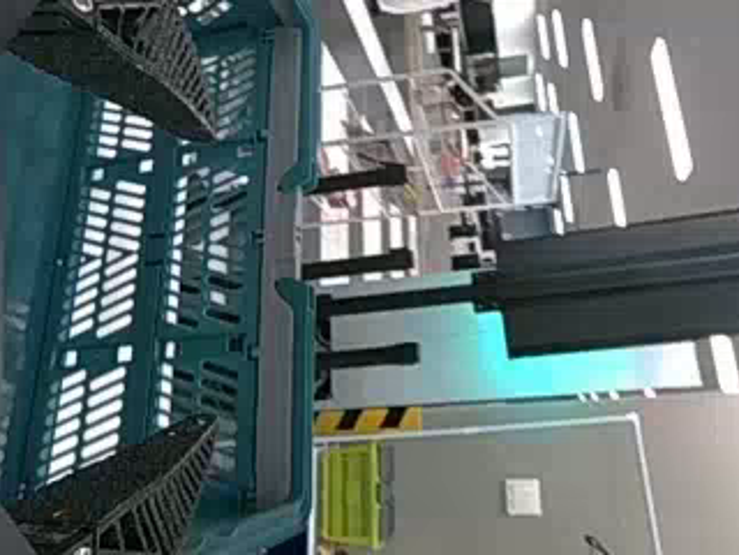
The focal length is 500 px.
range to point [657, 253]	117 cm
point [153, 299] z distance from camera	44 cm
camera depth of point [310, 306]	39 cm
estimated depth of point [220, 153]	46 cm
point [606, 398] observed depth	175 cm
